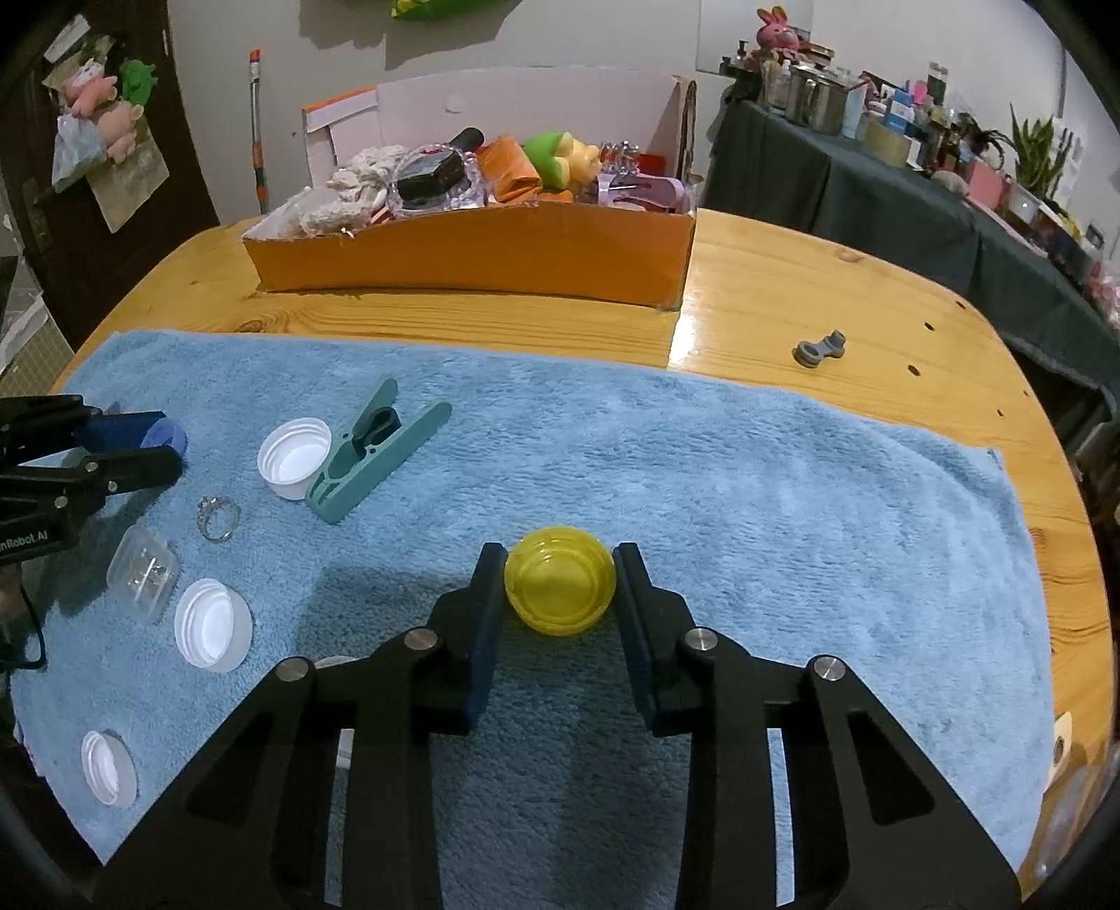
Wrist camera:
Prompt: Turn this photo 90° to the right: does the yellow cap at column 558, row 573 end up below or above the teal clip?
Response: below

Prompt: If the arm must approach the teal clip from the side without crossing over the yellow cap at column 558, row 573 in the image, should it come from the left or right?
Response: left

